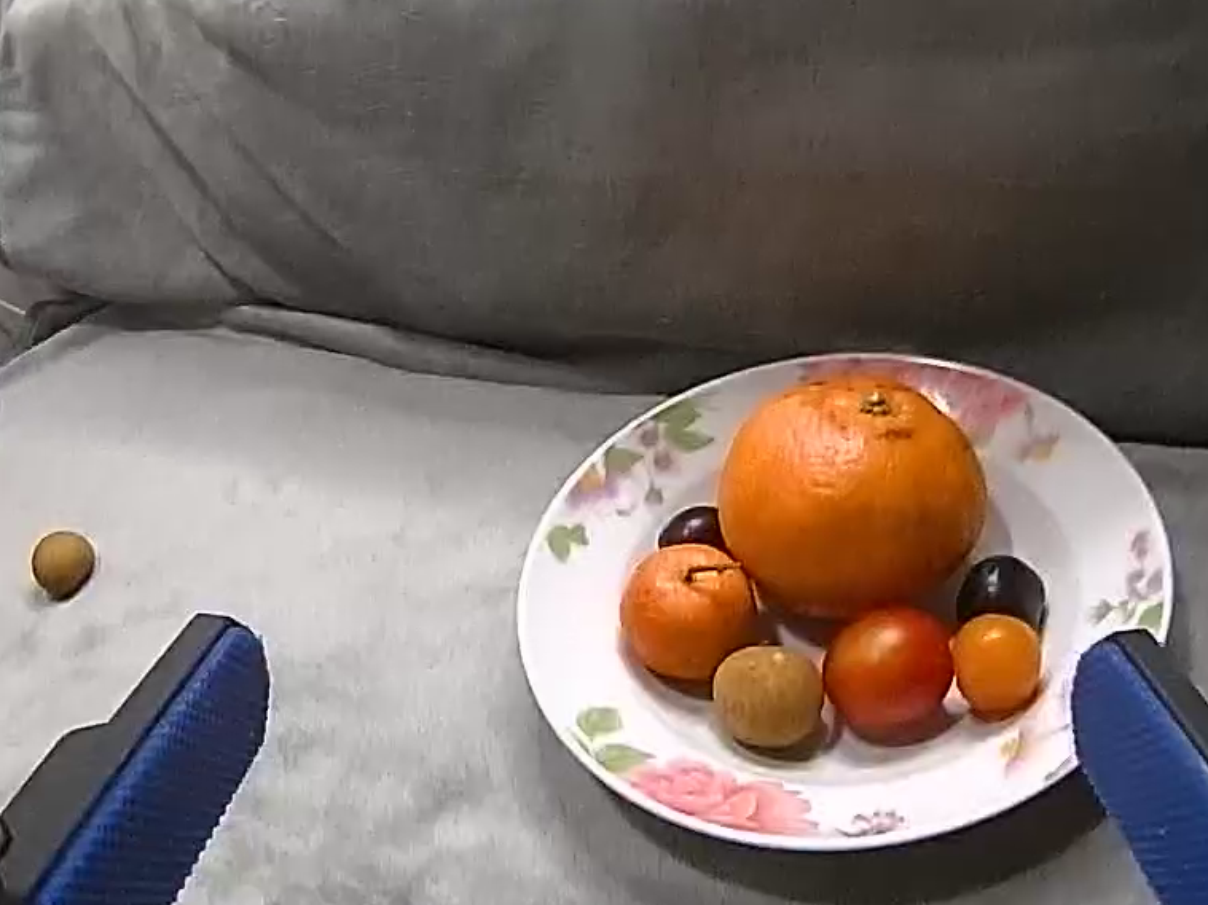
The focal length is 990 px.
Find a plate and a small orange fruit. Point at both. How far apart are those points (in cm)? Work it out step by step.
Plate: pixel (1076, 515), depth ≈ 26.7 cm
Small orange fruit: pixel (687, 601), depth ≈ 25.1 cm
Gap across the image ≈ 11.6 cm
Depth gap = 26.7 - 25.1 = 1.6 cm
Straight-line distance = sqrt(gap across the image^2 + depth gap^2) = sqrt(11.6^2 + 1.6^2) = 11.7 cm
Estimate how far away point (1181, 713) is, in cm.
8.5
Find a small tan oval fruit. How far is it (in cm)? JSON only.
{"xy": [59, 566], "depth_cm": 33.1}
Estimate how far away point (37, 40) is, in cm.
43.7
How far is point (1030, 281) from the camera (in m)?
0.298
